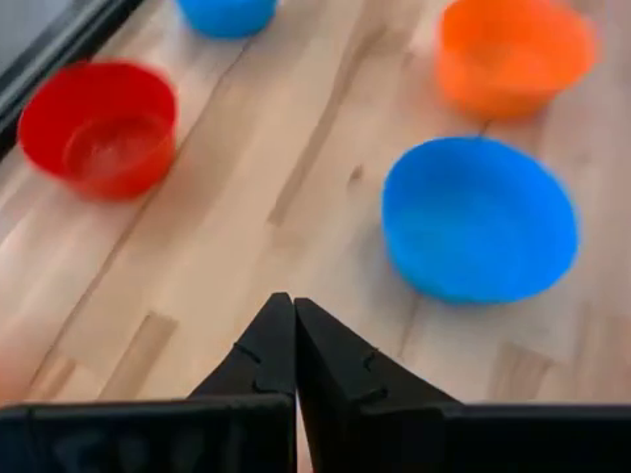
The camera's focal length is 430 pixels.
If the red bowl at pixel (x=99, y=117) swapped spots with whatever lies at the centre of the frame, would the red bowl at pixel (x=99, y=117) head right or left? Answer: right
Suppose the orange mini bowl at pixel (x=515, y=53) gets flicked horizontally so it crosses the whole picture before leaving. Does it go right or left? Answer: left
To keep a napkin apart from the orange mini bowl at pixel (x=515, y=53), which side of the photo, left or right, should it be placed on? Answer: left
